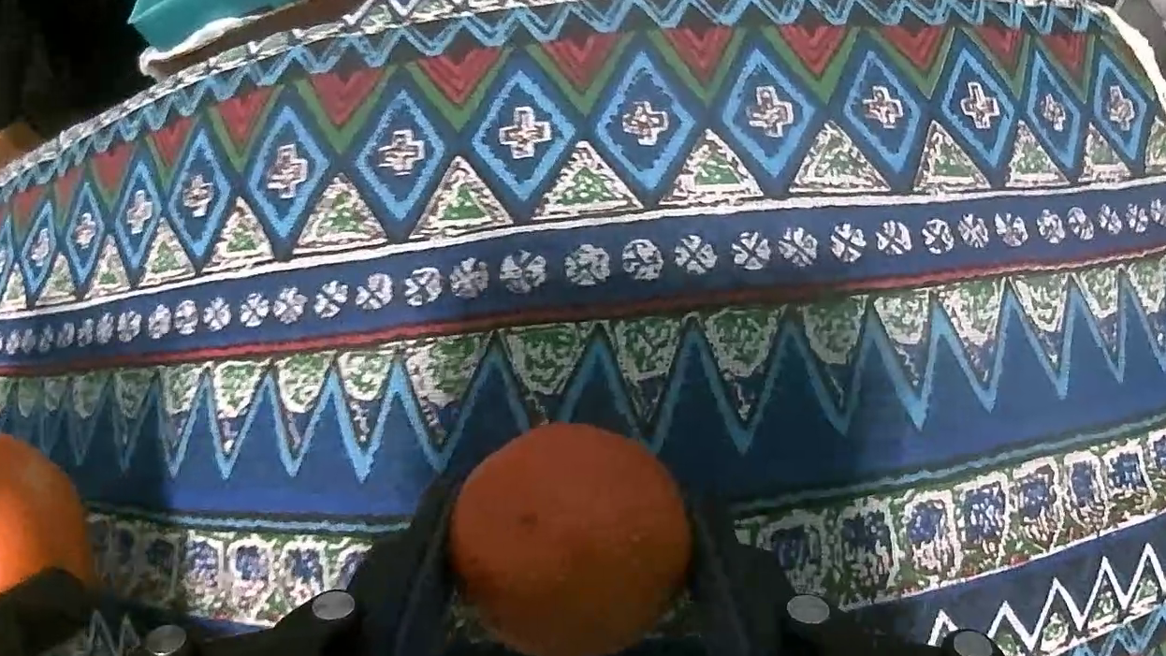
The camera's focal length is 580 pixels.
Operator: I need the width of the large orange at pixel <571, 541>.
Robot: Roughly 4.1 centimetres.
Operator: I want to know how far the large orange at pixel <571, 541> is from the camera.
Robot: Its depth is about 9.0 centimetres.
